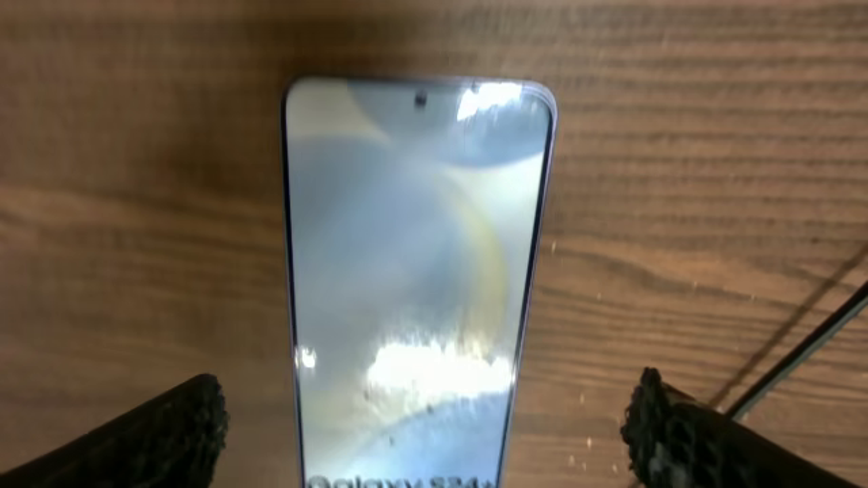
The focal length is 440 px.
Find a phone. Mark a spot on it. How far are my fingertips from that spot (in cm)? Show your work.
Where the fingertips would meet: pixel (430, 400), depth ≈ 9.5 cm
Phone: pixel (417, 156), depth ≈ 13.1 cm
Forward = object depth - fingertip depth = 13.1 - 9.5 = 3.6 cm
Right of the fingertips ≈ -0.4 cm
Down from the fingertips ≈ -6.0 cm
Total distance = sqrt(forward^2 + right^2 + down^2) = sqrt(3.6^2 + (-0.4)^2 + (-6.0)^2) = 7.0 cm
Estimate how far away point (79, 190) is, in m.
0.128
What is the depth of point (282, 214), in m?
0.134
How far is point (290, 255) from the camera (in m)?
0.139
